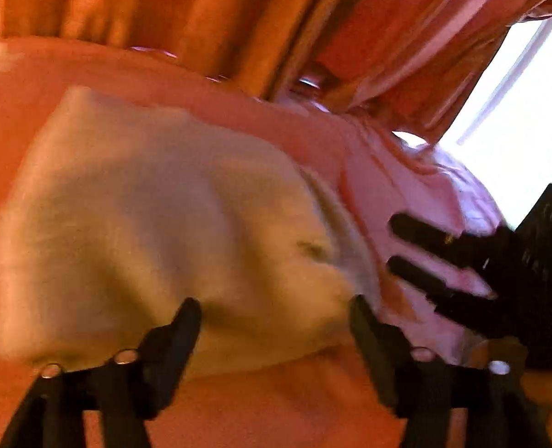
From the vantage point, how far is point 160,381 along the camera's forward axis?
6.8 centimetres

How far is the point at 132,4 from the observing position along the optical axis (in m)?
0.328

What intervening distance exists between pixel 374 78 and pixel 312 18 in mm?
264

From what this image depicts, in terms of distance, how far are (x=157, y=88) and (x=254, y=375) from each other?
0.382 m

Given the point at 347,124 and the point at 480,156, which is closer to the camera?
the point at 347,124

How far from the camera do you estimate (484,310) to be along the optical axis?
120 millimetres

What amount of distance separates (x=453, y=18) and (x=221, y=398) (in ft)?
2.777

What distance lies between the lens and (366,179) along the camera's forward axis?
1.593 feet

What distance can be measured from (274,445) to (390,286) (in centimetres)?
19.5

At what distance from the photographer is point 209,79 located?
45.8cm

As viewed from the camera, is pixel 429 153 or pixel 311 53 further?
pixel 429 153

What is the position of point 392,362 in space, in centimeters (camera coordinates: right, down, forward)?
(3.6, 4.2, 7.3)

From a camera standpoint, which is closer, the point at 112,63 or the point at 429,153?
the point at 112,63

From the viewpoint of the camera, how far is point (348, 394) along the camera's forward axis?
0.193 meters

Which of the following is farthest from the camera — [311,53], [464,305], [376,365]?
[311,53]

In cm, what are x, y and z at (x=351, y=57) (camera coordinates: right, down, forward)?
(17.8, -39.4, 56.6)

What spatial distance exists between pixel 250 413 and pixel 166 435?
2.28 inches

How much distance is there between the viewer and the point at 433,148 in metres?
0.857

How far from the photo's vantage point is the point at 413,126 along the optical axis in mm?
810

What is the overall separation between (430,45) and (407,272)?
0.686 meters

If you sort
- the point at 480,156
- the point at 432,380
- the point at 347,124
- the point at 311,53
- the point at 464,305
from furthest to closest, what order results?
the point at 480,156 → the point at 347,124 → the point at 311,53 → the point at 464,305 → the point at 432,380

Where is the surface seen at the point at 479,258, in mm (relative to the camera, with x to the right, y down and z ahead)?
(127, 21, 141)

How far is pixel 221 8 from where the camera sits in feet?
1.193
